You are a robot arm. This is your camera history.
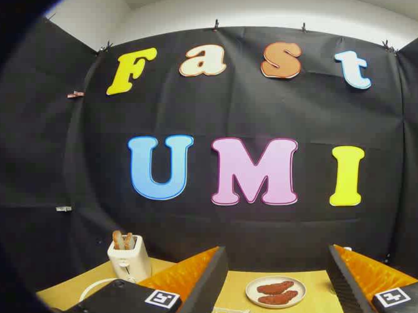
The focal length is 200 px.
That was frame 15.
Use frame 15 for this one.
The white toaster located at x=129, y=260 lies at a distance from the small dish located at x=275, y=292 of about forty-nine centimetres.
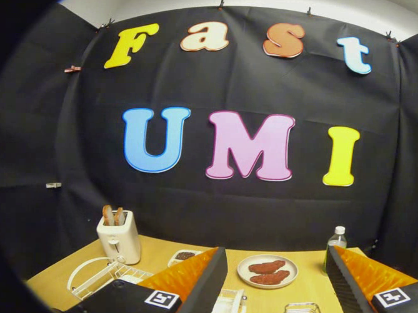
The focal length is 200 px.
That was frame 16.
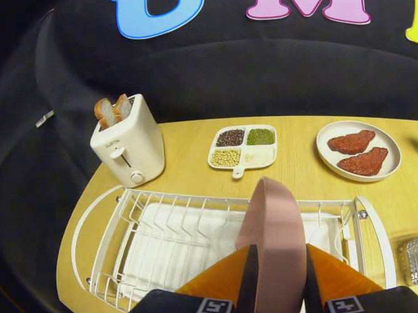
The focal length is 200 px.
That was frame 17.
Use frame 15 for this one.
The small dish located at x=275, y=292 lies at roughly forty-nine centimetres from the camera.
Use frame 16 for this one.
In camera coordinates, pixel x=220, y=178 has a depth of eighty-one centimetres.
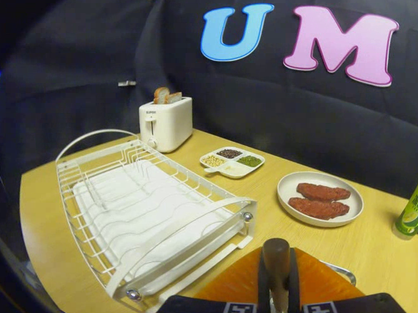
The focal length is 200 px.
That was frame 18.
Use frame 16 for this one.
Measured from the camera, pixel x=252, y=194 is seventy-nine centimetres away.
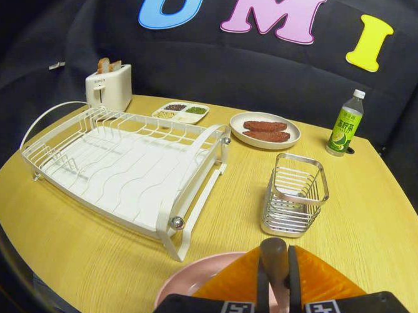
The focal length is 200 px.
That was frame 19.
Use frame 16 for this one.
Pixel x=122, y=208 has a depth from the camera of eighty-eight centimetres.
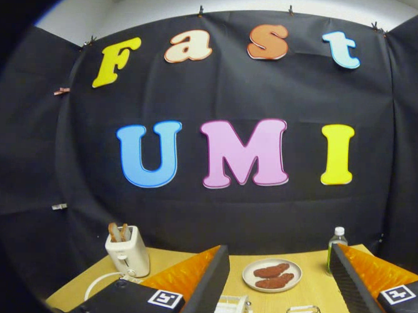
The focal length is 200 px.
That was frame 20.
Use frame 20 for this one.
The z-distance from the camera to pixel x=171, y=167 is eighty-five centimetres.
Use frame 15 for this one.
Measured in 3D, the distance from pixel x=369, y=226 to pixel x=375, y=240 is eleven centimetres.
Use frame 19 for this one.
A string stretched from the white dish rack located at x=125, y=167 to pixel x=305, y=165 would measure forty centimetres.
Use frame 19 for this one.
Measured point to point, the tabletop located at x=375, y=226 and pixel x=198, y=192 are thirty-four centimetres apart.
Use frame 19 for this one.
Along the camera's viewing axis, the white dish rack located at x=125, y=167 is forty centimetres out.
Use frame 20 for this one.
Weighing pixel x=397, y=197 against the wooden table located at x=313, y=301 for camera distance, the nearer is the wooden table located at x=313, y=301.
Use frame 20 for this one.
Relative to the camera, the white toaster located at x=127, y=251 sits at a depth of fifty-eight centimetres.
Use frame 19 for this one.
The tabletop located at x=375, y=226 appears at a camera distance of twenty-six centimetres.
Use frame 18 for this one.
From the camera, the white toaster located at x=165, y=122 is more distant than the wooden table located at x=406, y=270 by forty-one centimetres.
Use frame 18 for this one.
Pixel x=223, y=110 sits seventy-six centimetres from the camera.
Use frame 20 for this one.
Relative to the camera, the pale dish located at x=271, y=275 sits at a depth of fifty-three centimetres.
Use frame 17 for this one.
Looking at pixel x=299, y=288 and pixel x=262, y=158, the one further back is pixel x=262, y=158.
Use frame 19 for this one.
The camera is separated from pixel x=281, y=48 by sixty centimetres.
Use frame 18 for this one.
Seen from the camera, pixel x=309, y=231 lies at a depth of thirty-one centimetres.
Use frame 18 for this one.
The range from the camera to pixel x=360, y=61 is forty-one centimetres.
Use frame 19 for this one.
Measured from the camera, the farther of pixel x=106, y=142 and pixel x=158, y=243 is pixel x=106, y=142.
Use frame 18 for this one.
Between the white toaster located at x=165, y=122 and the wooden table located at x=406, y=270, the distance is sixty-nine centimetres.
